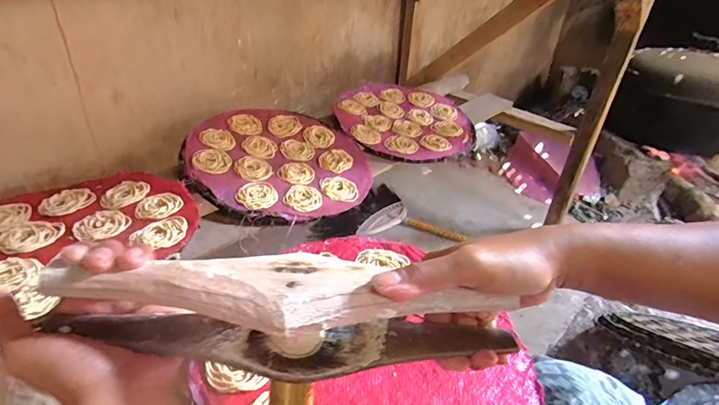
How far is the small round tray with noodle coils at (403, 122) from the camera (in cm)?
104.4
